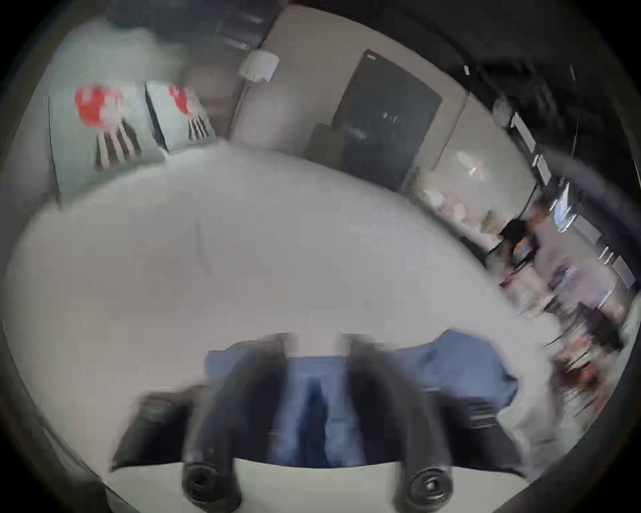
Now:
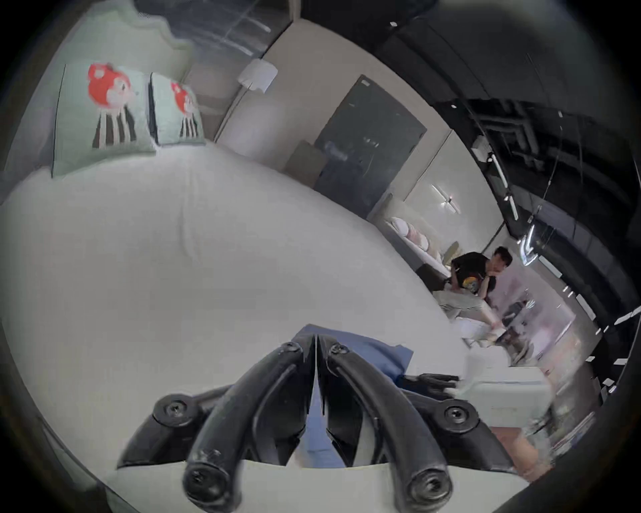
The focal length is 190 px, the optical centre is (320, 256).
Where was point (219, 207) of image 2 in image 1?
[238, 203]
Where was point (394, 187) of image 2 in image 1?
[420, 159]
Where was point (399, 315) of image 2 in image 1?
[445, 300]
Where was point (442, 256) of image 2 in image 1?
[480, 225]
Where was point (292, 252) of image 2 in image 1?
[324, 241]
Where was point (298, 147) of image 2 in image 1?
[315, 131]
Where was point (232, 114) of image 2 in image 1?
[241, 110]
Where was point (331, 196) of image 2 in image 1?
[357, 176]
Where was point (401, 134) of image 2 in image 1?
[419, 104]
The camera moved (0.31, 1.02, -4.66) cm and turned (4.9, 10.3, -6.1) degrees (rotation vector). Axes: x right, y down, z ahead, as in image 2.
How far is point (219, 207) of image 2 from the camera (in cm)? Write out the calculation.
Match in image 1: (238, 203)
Lens distortion: too large to triangulate
Depth by eye ≈ 41.5 cm
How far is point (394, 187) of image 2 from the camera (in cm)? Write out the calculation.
Match in image 1: (420, 159)
Lens distortion: too large to triangulate
Depth by eye ≈ 305.5 cm
